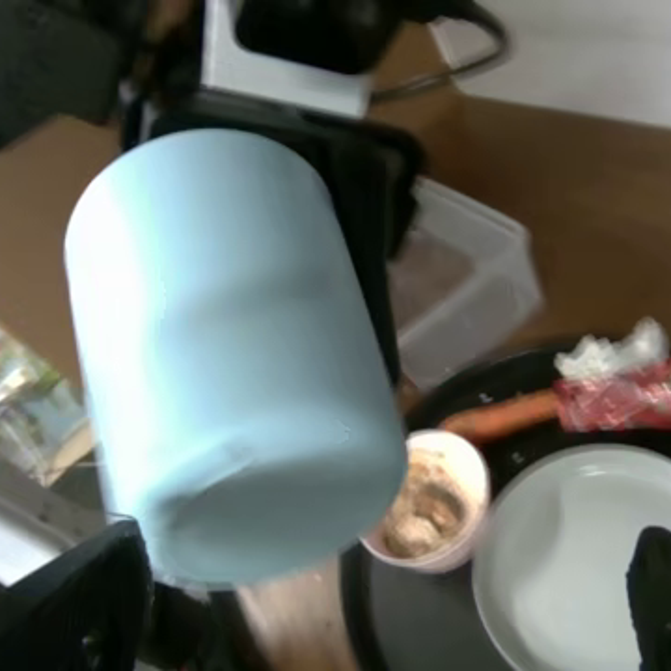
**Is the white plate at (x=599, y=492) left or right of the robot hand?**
right

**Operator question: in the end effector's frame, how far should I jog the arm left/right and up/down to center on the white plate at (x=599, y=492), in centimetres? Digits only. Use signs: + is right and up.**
(17.1, -24.0)

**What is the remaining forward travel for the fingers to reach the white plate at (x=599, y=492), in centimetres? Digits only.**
31.1

